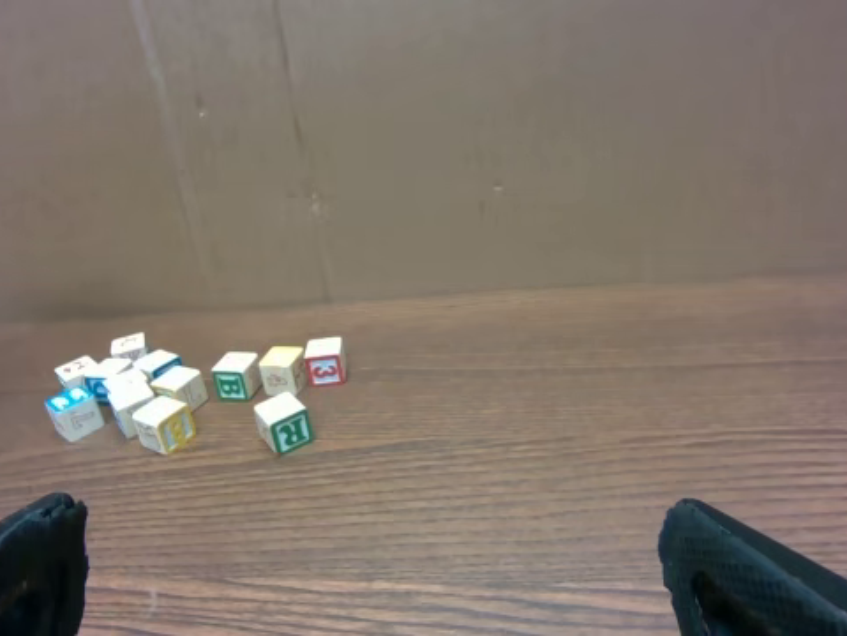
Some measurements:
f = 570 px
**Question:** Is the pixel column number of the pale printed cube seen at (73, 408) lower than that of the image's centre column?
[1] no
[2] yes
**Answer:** 2

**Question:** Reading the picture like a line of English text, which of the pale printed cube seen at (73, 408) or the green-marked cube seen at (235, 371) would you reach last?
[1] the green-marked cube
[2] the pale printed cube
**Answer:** 1

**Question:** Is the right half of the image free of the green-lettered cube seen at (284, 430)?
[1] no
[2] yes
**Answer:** 2

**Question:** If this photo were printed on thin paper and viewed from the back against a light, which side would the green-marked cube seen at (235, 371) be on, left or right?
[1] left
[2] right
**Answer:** 2

